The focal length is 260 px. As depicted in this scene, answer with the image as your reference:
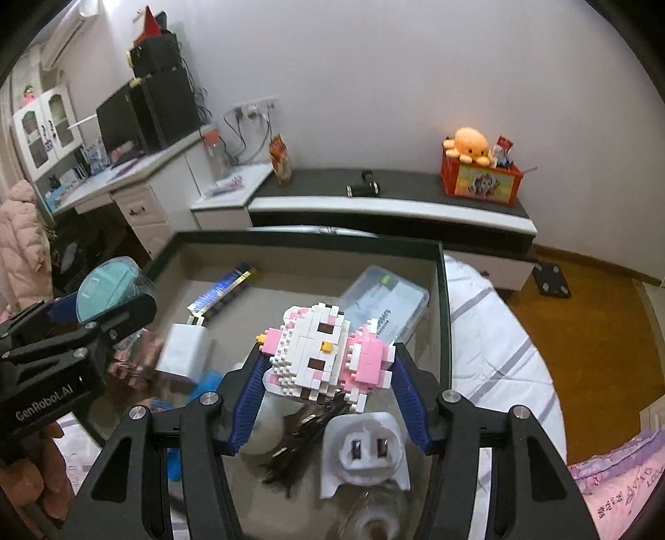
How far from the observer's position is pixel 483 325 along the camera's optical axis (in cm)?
19.8

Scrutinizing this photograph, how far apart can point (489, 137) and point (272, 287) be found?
117.6 centimetres

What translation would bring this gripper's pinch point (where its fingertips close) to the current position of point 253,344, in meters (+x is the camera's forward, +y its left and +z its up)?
(0.085, 0.066, -0.016)

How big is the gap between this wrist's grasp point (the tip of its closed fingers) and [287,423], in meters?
0.071

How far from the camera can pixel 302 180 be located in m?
1.081

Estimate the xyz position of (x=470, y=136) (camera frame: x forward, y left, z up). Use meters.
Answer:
(0.724, -0.530, 0.547)

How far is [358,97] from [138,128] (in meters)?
0.981

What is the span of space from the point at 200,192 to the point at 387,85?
0.974 metres

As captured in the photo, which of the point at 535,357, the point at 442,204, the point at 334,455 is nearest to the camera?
the point at 334,455

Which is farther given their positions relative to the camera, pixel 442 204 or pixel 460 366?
pixel 442 204

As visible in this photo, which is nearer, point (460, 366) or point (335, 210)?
point (460, 366)

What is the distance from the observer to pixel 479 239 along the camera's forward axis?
2.777 feet

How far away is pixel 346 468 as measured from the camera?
0.101 metres

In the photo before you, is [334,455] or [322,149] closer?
[334,455]

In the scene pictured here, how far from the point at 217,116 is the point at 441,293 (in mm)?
1362

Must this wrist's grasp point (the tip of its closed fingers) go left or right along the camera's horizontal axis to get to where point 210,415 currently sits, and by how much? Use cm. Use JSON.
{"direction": "left", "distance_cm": 3.7}

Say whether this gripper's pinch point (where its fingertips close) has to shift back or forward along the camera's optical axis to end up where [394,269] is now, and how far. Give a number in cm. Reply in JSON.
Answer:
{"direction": "forward", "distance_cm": 8.9}

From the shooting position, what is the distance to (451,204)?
34.03 inches

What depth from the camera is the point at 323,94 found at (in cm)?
88.3

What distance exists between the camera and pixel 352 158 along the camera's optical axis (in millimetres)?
1094

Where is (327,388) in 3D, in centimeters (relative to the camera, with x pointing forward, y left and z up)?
(9.0, 0.0, -3.9)

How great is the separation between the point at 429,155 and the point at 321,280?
3.460 feet

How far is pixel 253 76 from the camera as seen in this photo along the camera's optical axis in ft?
2.761

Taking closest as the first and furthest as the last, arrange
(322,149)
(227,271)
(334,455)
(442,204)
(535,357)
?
(334,455) < (535,357) < (227,271) < (442,204) < (322,149)

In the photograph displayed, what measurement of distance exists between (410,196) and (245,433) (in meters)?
0.994

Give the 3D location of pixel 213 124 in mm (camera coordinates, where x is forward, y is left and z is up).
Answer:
(1033, 587, 823)

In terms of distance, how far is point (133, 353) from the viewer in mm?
172
